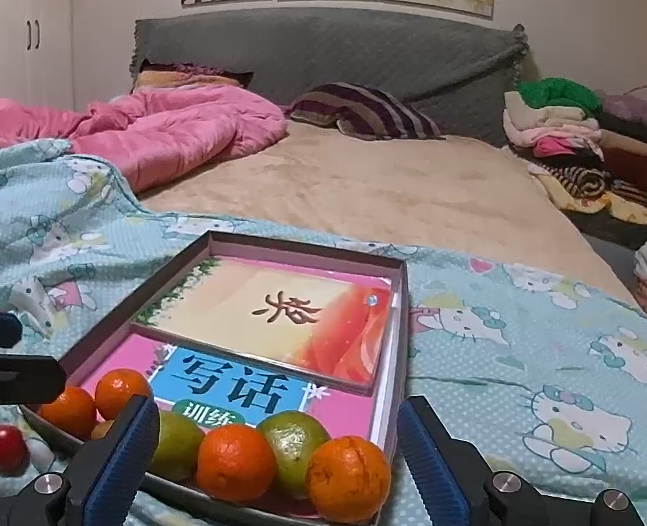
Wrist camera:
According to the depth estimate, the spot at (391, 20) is 1778 mm from the camera.
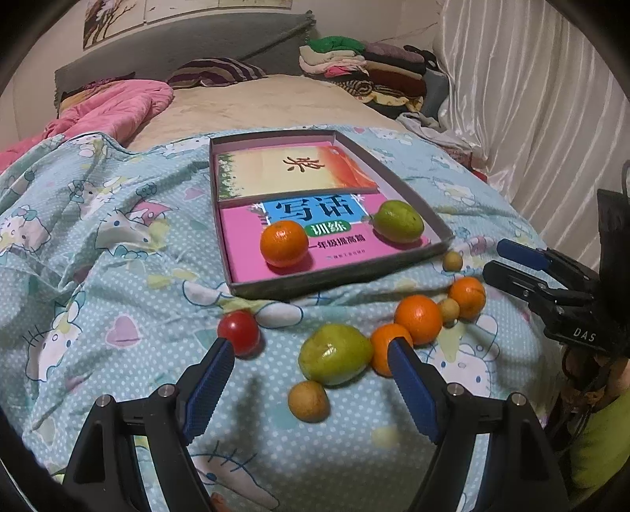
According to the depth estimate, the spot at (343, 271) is 181 mm from the camera.
